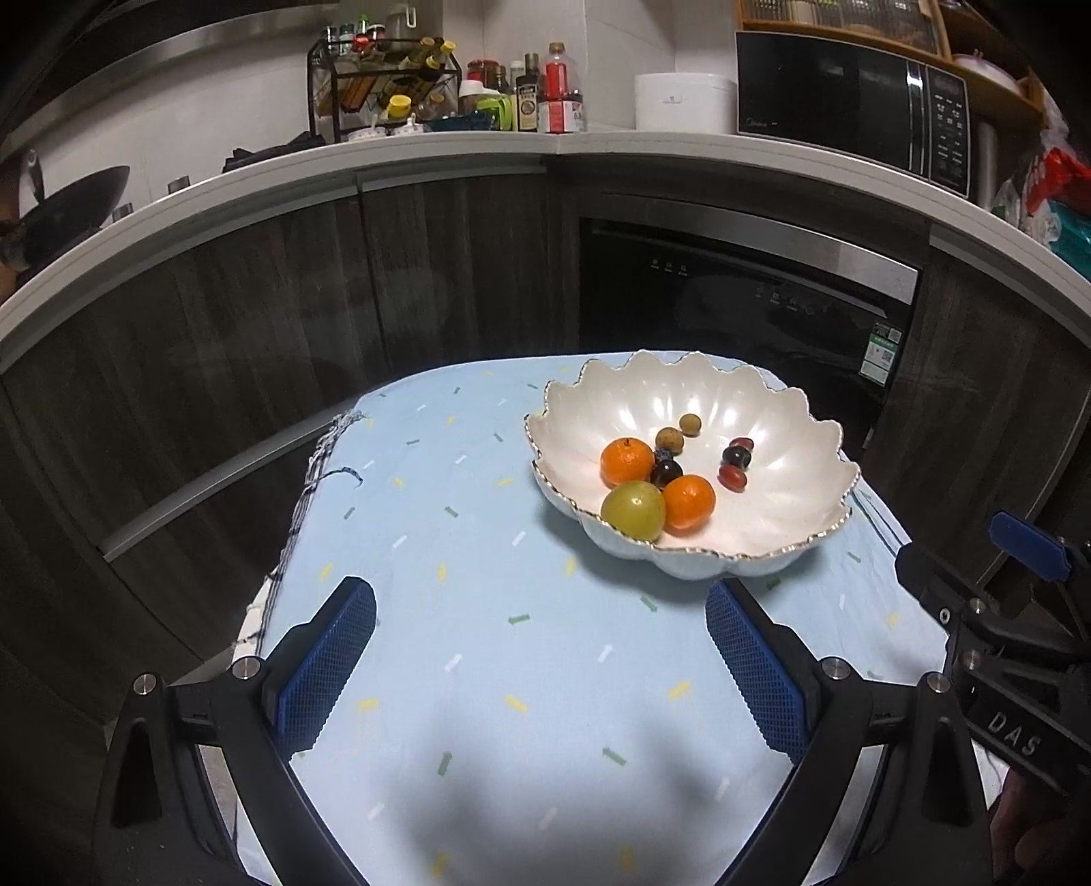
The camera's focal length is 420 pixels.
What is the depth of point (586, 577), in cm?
30.0
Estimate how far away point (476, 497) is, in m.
0.369
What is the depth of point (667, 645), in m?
0.251
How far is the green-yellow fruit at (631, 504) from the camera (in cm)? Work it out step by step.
Real size ≈ 4.5 cm
Endpoints: (611, 491), (663, 525)
Size in the image = √((663 - 611)² + (525 - 491)²) = 62 px
Depth = focal length · real size / size in the image = 420 · 4.5 / 62 = 30.5 cm
